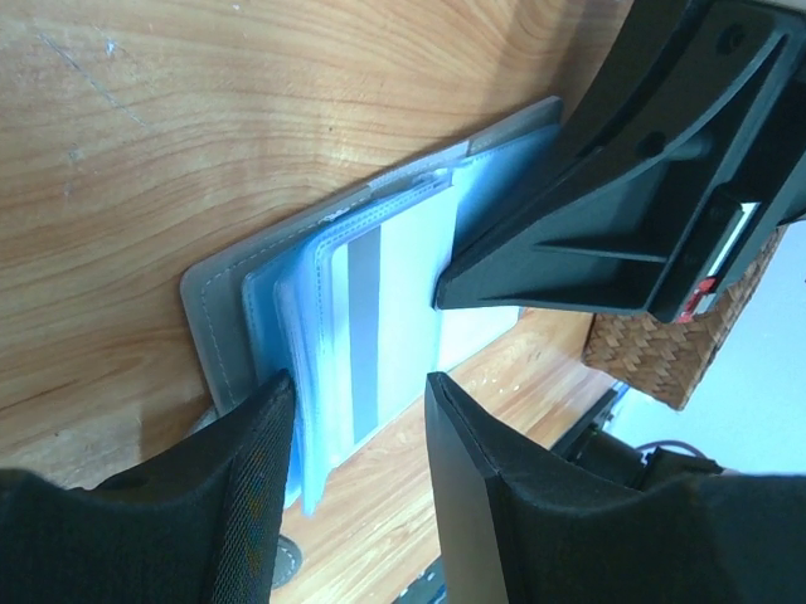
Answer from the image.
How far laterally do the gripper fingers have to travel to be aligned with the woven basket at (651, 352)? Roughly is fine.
8 in to the right
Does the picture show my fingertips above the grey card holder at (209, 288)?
No
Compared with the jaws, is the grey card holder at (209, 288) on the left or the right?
Left
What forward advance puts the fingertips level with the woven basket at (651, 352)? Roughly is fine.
Approx. 6 in
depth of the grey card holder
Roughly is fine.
Approx. 5 in
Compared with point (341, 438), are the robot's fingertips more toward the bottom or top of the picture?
Top
